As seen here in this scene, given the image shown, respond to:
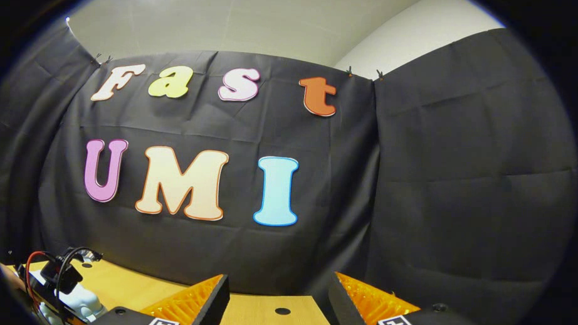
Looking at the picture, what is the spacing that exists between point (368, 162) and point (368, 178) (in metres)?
0.095

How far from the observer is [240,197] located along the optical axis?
2.352ft

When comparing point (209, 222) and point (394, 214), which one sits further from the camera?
point (394, 214)

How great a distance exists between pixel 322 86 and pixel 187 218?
0.955 metres

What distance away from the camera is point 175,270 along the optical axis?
22.18 inches

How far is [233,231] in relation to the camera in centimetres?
66.8

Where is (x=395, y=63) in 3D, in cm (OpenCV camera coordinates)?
(84.1, -92.7, 122.9)

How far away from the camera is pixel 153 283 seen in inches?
18.81

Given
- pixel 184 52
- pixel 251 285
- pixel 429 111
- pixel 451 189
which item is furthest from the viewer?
pixel 184 52

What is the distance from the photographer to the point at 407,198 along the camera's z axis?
70.9cm

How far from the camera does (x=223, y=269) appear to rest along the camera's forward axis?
2.013 feet

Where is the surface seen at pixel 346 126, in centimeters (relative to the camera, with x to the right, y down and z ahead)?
(28.5, -20.7, 94.3)

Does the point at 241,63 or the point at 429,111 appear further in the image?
the point at 241,63

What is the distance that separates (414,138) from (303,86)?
1.998ft

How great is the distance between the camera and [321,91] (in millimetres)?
976

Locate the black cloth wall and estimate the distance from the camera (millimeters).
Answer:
[412, 175], 719 millimeters

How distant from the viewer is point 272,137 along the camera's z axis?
0.830 m

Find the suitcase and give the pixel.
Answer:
[84, 301]

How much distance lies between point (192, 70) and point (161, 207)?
776mm
